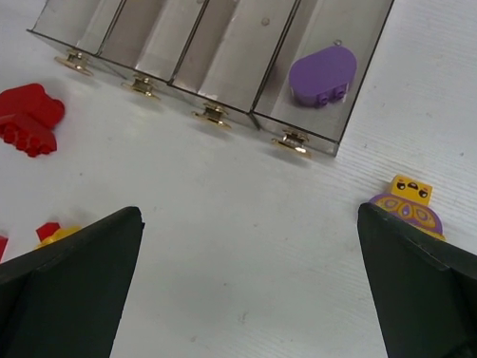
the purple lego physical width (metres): 0.062
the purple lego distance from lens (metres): 0.341
